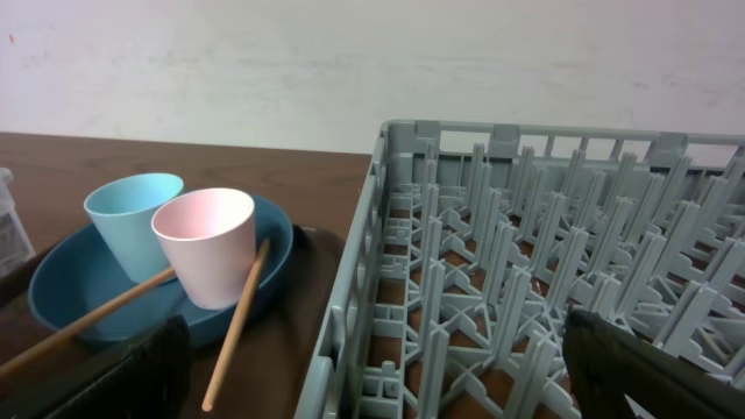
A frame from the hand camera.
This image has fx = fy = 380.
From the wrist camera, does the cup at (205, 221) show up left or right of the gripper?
left
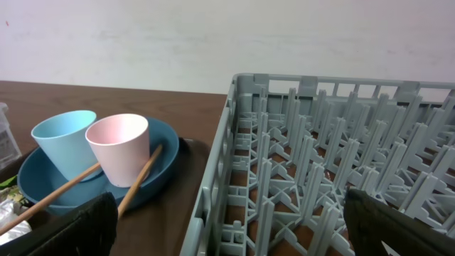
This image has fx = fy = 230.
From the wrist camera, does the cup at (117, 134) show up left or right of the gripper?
left
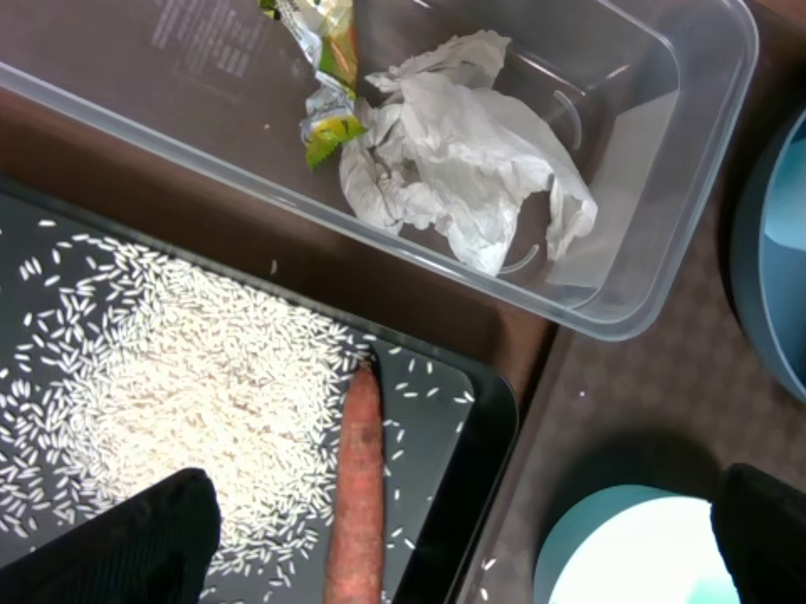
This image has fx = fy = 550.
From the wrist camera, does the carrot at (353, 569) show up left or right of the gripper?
left
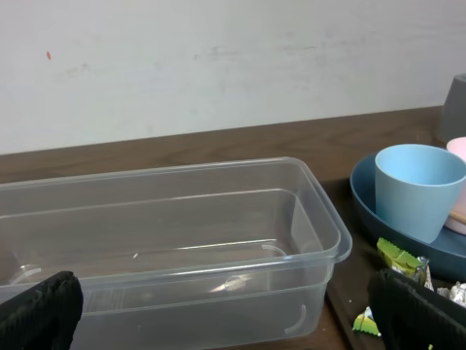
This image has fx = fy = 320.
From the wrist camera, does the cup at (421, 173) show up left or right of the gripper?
right
